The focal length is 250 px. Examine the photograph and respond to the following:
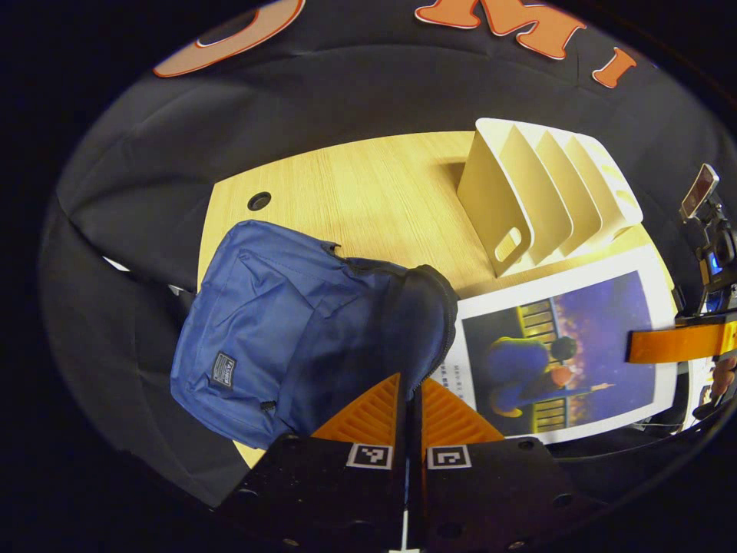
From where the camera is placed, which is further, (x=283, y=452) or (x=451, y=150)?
(x=451, y=150)

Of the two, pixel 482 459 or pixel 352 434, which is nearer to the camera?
pixel 482 459

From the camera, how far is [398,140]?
448mm

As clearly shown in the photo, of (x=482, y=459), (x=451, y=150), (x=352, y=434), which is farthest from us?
(x=451, y=150)

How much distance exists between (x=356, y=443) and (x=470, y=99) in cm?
60.9

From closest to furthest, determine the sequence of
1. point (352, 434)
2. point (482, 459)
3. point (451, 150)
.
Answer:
point (482, 459) → point (352, 434) → point (451, 150)

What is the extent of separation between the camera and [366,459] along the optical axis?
0.061 metres

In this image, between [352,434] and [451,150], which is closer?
[352,434]

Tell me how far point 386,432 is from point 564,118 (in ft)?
2.356

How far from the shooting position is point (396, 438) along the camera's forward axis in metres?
0.080

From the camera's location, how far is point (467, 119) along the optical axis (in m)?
0.423

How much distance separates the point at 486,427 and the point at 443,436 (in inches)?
0.77

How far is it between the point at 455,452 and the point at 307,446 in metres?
0.053

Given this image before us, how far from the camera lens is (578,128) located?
334 millimetres

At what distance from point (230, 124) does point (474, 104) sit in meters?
0.524

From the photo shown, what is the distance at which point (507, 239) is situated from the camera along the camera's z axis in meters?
0.323

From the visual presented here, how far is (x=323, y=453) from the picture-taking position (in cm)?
6.5

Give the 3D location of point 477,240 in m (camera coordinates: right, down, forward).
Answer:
(0.157, -0.060, 0.330)

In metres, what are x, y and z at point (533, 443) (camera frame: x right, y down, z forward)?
(0.055, 0.068, 0.052)

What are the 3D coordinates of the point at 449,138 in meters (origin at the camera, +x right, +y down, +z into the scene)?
(0.170, -0.359, 0.455)

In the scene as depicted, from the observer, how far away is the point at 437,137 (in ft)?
1.492

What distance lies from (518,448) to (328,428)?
0.078 m

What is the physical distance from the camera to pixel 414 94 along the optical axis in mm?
368
